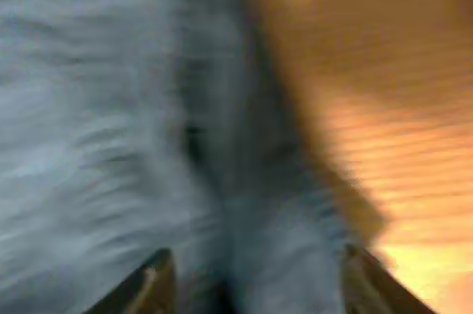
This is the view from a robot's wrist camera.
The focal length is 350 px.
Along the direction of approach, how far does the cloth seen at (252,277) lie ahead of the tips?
61 millimeters
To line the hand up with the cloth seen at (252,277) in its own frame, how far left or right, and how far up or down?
2 millimeters to the left / 62 millimeters down
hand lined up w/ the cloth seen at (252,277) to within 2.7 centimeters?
No
